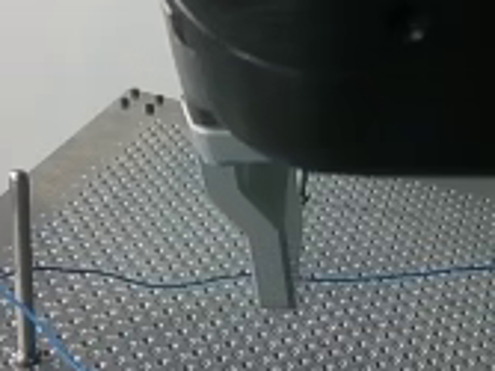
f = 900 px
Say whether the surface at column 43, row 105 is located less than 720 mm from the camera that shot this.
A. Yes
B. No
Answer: B
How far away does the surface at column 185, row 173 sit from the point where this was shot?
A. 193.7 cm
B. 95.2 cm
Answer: B
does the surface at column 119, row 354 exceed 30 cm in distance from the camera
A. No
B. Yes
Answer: B
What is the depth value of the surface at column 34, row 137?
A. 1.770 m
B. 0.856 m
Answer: A
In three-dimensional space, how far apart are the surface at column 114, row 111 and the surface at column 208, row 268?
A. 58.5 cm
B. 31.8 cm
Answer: B
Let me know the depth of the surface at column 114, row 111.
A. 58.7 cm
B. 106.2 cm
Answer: B
